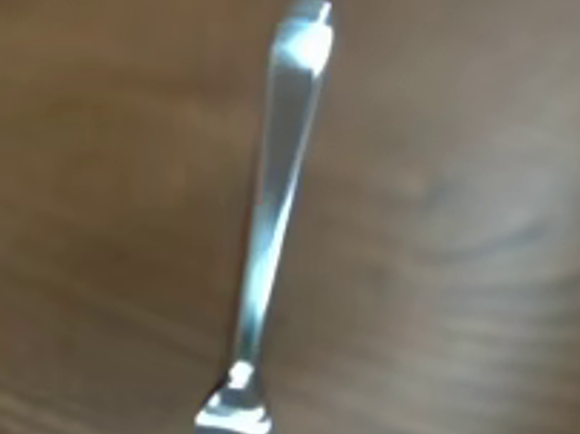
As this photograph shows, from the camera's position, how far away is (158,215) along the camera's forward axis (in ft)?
1.008

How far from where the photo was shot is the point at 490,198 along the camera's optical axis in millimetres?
304

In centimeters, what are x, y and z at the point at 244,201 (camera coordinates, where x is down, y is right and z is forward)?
(-0.5, -1.5, 30.6)

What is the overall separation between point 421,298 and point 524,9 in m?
0.099

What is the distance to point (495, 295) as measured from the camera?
0.306 metres

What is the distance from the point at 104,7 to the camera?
0.303m

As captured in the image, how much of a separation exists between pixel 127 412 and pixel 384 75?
0.461 feet

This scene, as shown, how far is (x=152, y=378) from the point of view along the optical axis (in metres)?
0.311

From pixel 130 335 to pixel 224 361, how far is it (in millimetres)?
33

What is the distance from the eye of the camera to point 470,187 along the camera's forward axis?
30.4cm

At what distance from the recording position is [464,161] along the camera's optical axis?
30.3 cm

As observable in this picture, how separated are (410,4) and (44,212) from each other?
13.9 cm

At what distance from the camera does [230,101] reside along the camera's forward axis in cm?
30.4

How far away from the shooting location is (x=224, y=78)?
0.996 feet

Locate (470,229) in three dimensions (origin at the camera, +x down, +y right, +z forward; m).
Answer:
(0.004, 0.058, 0.305)

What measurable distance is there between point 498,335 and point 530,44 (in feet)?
0.313

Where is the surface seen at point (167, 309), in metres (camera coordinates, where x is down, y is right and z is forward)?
(0.030, -0.041, 0.309)

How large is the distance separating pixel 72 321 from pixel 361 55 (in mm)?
130
